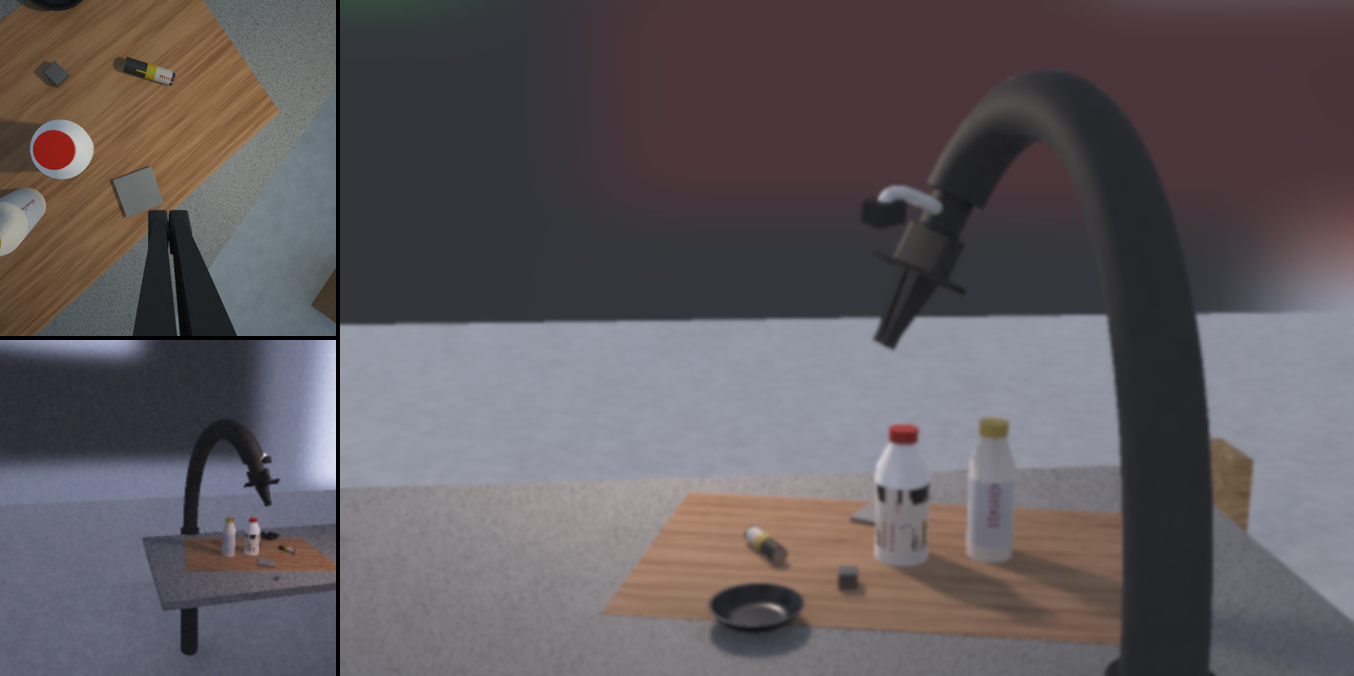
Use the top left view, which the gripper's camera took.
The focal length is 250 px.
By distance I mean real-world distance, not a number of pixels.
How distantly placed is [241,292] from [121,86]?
1.138 meters

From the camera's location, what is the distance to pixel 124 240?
0.342m

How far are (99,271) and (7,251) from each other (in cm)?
15.7

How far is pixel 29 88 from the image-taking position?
0.295m

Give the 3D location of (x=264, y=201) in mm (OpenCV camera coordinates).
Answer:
(426, 147, 1160)

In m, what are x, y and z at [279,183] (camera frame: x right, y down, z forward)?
(0.495, 0.068, 1.173)

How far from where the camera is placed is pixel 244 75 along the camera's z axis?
0.370 meters

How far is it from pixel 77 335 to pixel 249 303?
1.051m

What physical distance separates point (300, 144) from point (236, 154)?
948 mm

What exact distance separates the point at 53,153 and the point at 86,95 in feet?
0.506

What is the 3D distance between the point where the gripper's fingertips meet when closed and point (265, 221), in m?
1.135

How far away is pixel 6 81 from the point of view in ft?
0.943

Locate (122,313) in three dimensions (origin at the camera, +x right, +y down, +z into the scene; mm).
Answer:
(-65, 205, 350)

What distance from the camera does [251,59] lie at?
37.2cm

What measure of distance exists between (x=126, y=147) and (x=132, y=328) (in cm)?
25.7

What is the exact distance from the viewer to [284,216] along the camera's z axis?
1194mm

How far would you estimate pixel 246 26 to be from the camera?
1.201 ft

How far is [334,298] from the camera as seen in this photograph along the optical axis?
3.973 feet

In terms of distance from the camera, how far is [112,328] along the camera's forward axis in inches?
13.69
